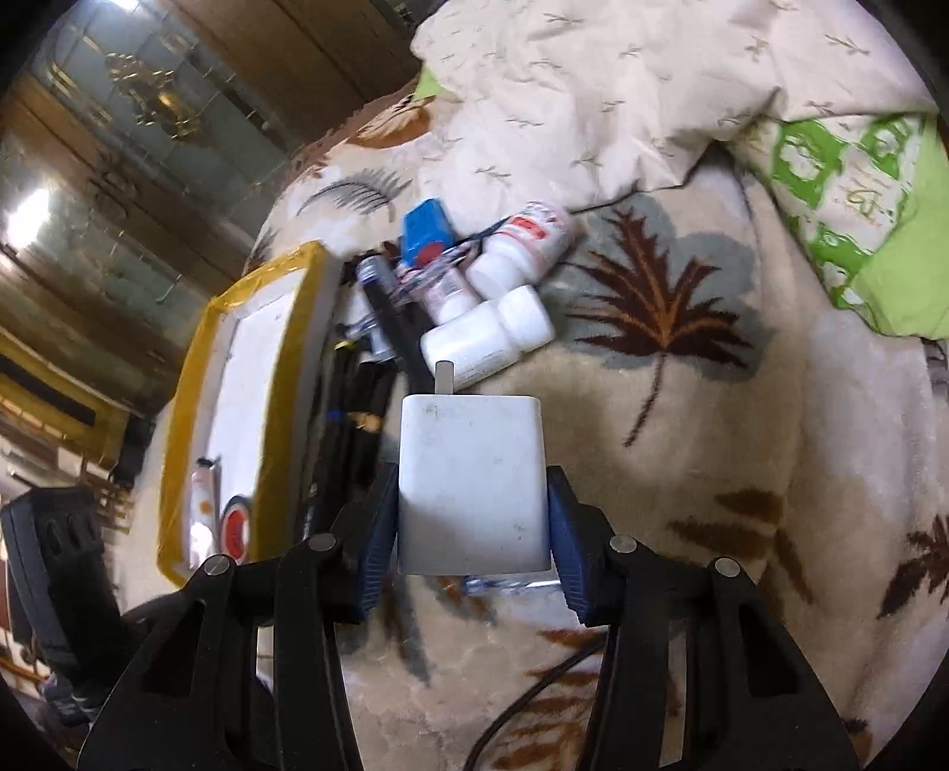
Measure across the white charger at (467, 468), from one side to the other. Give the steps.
Actual size ≈ 4.3 cm
Edge pixels: (399, 468), (545, 468)
Size in the image = 545 − 399 = 146 px
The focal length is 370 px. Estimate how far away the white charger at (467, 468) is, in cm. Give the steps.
Depth = focal length × actual size ÷ size in the image = 370 × 4.3 ÷ 146 = 10.9 cm
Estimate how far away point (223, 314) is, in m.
0.341
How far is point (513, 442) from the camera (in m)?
0.109
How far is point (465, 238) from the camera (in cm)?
22.6
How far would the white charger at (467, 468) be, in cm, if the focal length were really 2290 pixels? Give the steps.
Depth = focal length × actual size ÷ size in the image = 2290 × 4.3 ÷ 146 = 67.4 cm
